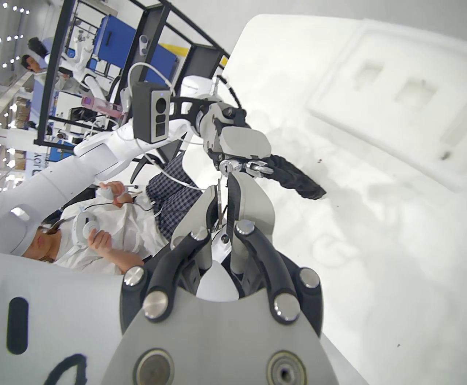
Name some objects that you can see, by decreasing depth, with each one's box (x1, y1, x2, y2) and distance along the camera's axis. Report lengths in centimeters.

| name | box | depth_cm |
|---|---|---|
| blue cabinet | [94, 15, 178, 85] | 143.5 |
| black metal frame rack | [34, 0, 229, 163] | 106.3 |
| pink bottle | [81, 96, 123, 119] | 93.3 |

